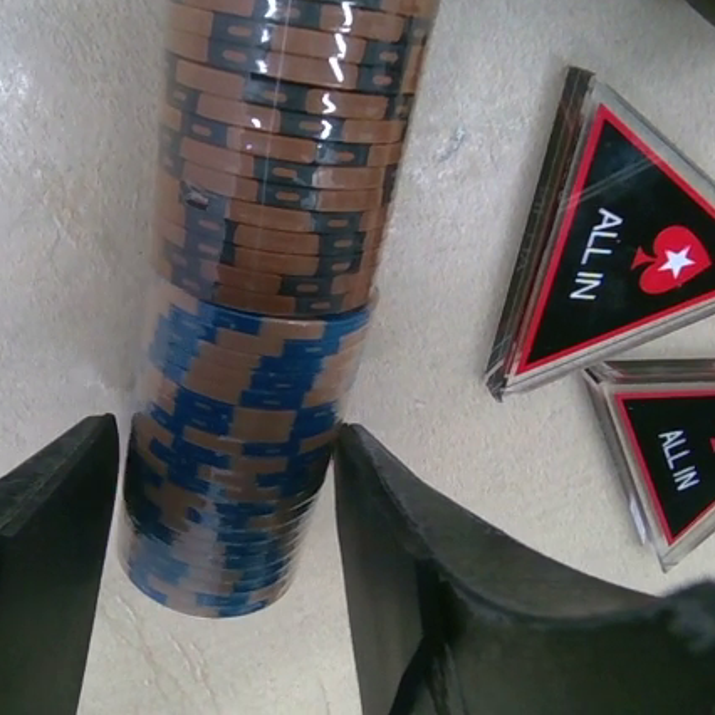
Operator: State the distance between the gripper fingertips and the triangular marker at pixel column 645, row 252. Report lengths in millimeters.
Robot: 94 mm.
